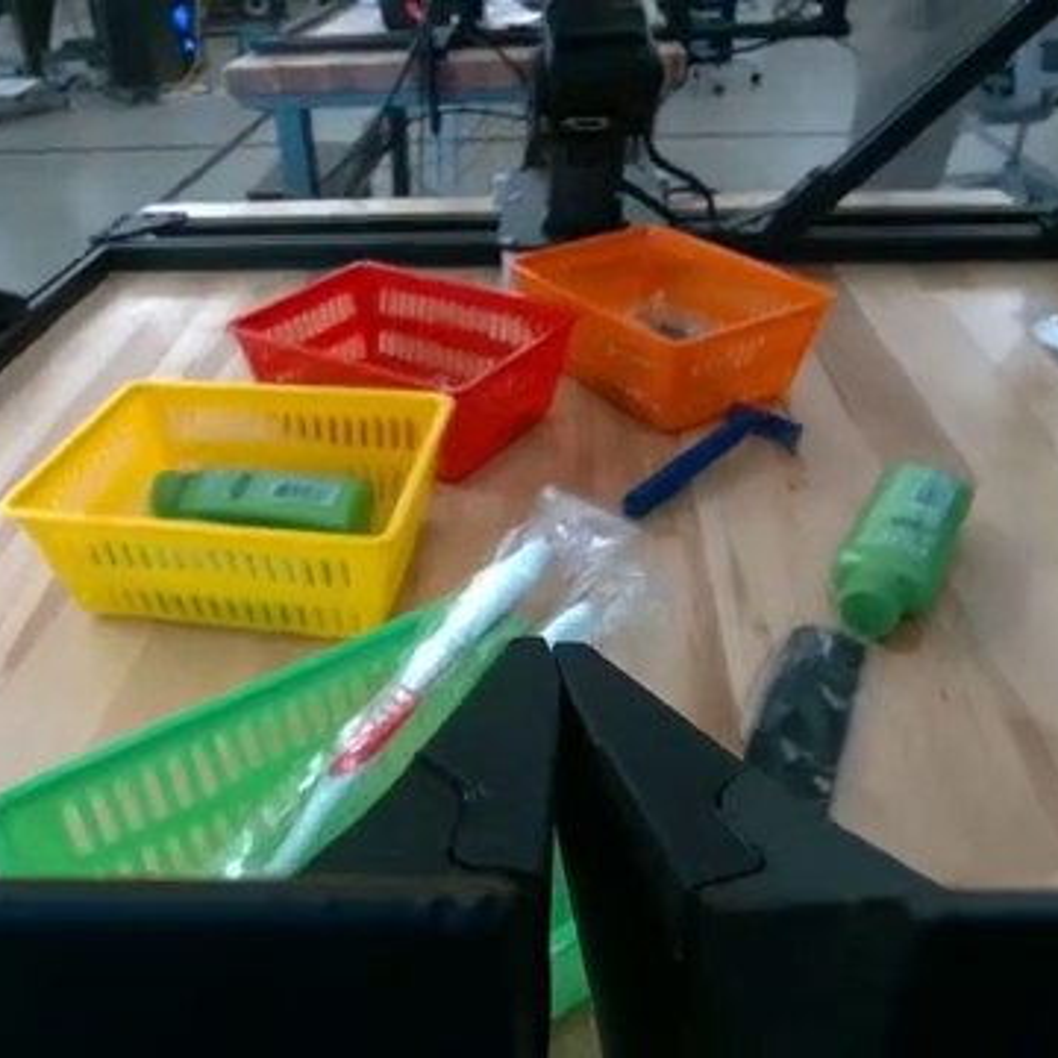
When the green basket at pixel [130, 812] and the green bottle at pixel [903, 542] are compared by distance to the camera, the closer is the green basket.
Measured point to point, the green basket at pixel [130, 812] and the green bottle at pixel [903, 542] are 0.289 meters apart.
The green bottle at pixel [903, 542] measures 0.037 meters across.
